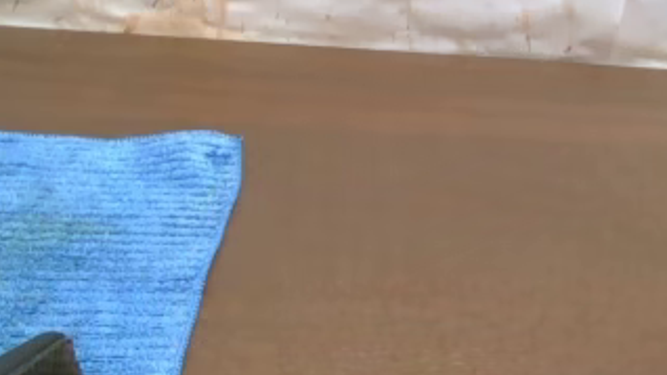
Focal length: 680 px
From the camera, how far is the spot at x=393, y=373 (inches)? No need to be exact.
Approx. 12 inches

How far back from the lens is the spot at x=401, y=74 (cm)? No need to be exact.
Approx. 57 centimeters

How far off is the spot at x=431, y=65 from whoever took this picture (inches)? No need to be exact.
Approx. 23 inches

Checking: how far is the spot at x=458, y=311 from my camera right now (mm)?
Approx. 349 millimeters

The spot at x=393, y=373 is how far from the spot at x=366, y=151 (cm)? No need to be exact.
Approx. 19 centimeters

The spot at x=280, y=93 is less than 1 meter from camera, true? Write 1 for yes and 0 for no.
1

